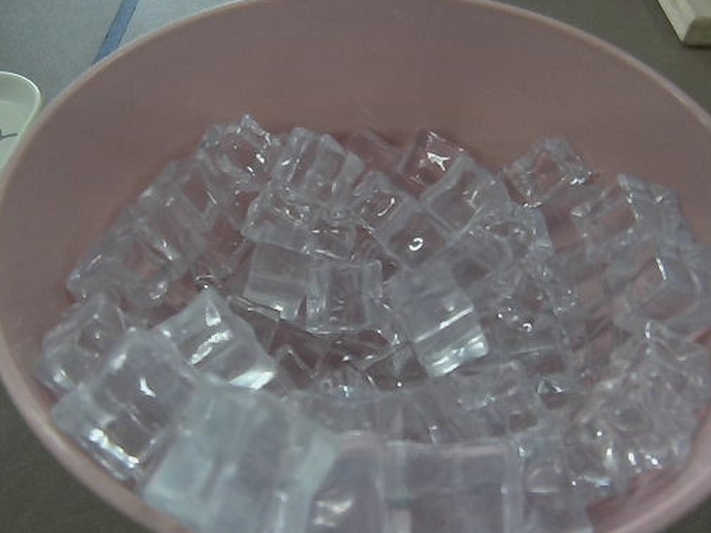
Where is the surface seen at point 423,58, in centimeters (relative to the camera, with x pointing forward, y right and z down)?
(24.4, 2.5, -7.8)

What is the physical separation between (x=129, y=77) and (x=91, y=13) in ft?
0.760

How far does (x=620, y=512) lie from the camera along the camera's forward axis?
0.138 metres

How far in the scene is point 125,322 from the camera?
0.174 m

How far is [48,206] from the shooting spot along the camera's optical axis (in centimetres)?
18.0

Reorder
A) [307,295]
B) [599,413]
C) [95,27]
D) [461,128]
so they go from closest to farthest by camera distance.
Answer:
[599,413], [307,295], [461,128], [95,27]

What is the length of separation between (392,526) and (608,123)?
156mm

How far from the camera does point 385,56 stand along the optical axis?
0.804 ft

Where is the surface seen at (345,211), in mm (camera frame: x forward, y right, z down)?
(231, -4, -19)

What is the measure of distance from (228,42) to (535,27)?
10.6cm

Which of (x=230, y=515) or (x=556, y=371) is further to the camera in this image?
(x=556, y=371)

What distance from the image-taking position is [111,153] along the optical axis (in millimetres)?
207

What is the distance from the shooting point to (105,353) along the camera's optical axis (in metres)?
0.150

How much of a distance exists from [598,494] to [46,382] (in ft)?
0.403

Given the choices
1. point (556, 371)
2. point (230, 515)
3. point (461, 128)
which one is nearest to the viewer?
point (230, 515)

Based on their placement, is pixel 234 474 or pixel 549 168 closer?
pixel 234 474

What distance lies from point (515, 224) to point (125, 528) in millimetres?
160

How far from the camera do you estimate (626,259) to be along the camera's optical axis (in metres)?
0.193

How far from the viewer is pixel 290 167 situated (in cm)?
23.5

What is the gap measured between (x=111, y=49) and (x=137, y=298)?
24.2 centimetres

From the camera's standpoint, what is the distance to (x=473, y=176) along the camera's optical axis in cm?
23.1

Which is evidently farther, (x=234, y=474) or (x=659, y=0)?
(x=659, y=0)

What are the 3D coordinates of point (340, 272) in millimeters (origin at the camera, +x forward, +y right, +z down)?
(216, -5, 2)
